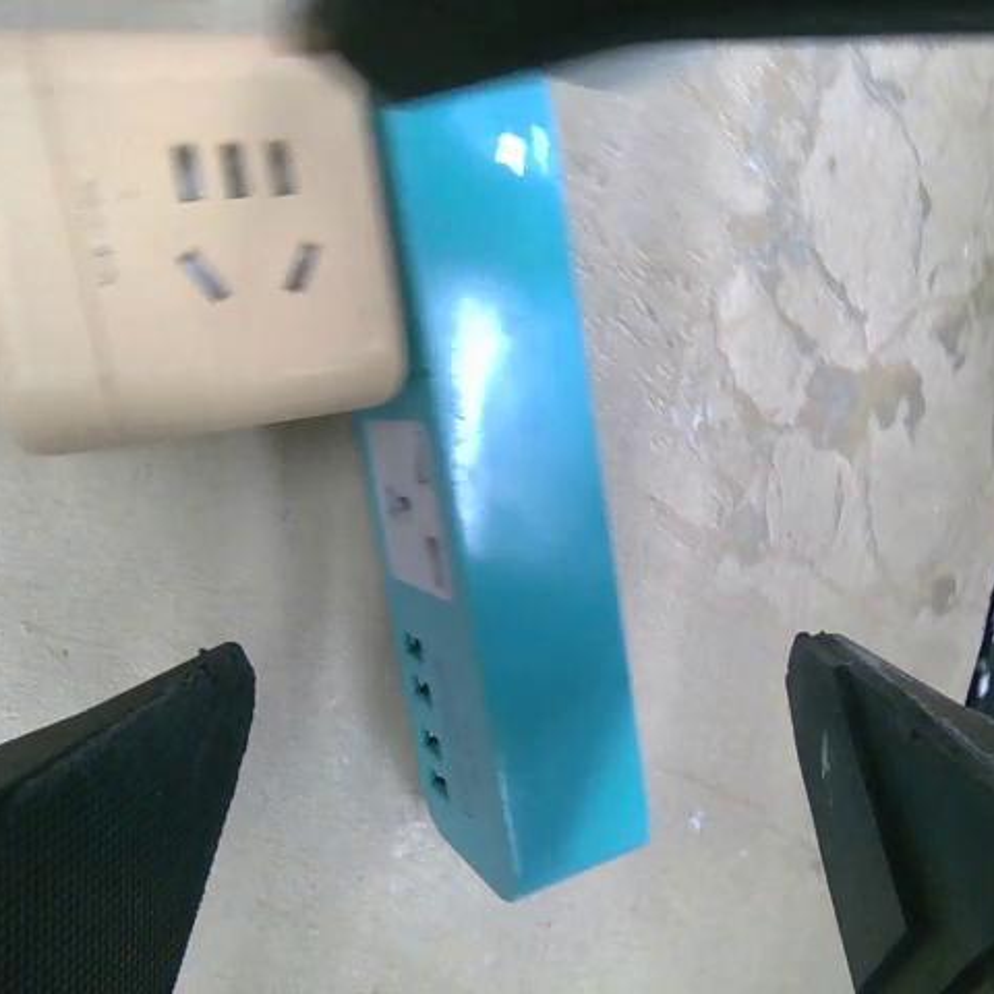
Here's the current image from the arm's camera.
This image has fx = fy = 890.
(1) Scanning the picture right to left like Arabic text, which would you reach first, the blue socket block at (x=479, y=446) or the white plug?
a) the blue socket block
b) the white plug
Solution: a
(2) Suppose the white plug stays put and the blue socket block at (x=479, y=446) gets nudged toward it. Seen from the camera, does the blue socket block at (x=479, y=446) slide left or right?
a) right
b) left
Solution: b
